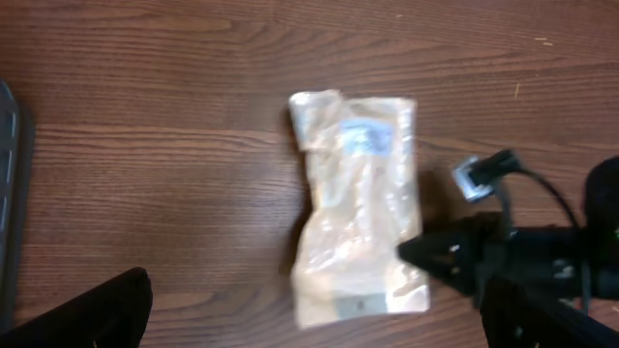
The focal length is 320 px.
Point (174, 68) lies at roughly 32.4 cm from the camera.
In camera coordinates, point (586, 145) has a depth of 41.4 cm.
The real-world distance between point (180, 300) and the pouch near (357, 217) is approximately 18.8 cm.
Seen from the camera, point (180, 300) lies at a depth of 29.9 cm.
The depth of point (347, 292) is 29.9 cm.
